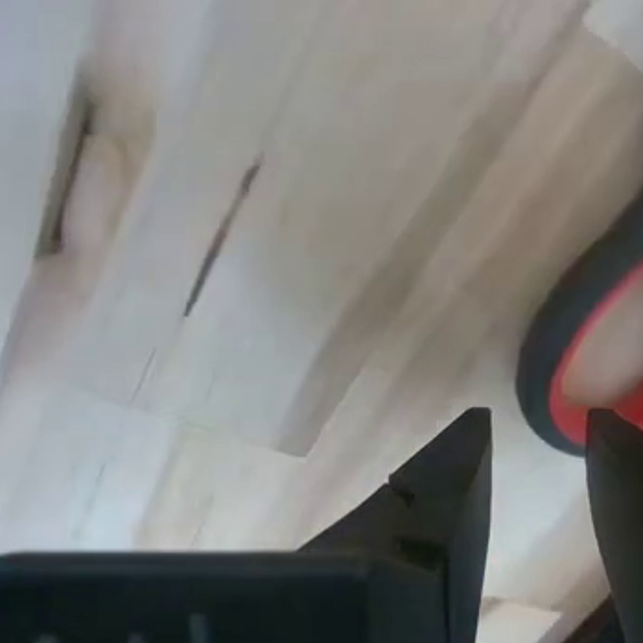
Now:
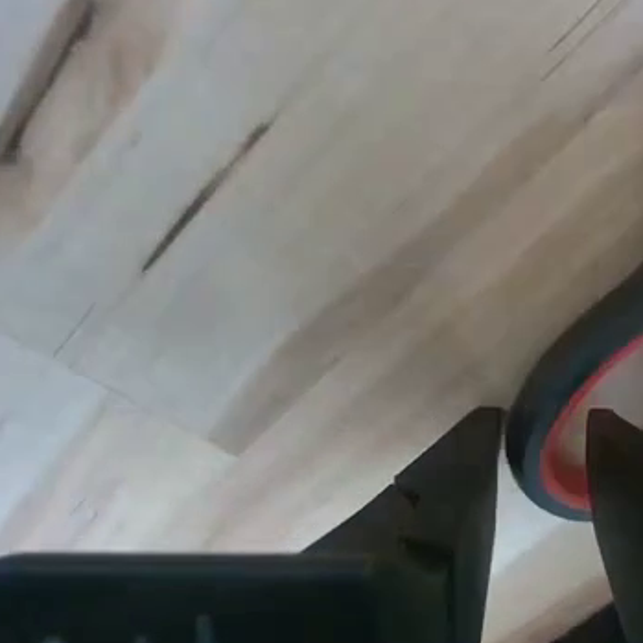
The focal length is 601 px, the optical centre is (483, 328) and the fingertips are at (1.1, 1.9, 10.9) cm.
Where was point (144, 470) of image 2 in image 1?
[229, 485]
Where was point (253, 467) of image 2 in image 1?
[318, 465]
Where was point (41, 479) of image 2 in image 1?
[148, 508]
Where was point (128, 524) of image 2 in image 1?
[227, 532]
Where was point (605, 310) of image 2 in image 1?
[598, 252]
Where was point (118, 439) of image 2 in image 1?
[201, 463]
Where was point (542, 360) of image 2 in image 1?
[540, 311]
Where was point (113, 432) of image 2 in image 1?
[194, 457]
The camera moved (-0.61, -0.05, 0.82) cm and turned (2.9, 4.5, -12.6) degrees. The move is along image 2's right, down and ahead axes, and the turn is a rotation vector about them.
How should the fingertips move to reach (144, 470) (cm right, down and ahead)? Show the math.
Same point in image 1: (229, 485)
Lens distortion: small, but the point shifts too little to triangulate reliably
Depth by eye ~ 9.5 cm
Right of the camera = (x - centre x) * depth / focal length = (144 - 483) * 9.5 / 601 = -5.4 cm
Down from the camera = (y - centre y) * depth / focal length = (470 - 328) * 9.5 / 601 = 2.2 cm
Offset = (right, down, depth) - fingertips = (-5.4, 2.2, 9.5) - (1.1, 1.9, 10.9) = (-6.5, 0.3, -1.4) cm
If I closed now, would that point be between the fingertips? no
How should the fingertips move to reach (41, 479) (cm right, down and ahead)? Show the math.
Same point in image 1: (148, 508)
Lens distortion: small, but the point shifts too little to triangulate reliably
Depth by eye ~ 9.2 cm
Right of the camera = (x - centre x) * depth / focal length = (41 - 483) * 9.2 / 601 = -6.8 cm
Down from the camera = (y - centre y) * depth / focal length = (479 - 328) * 9.2 / 601 = 2.3 cm
Offset = (right, down, depth) - fingertips = (-6.8, 2.3, 9.2) - (1.1, 1.9, 10.9) = (-7.9, 0.4, -1.7) cm
If I closed now, would that point be between the fingertips? no
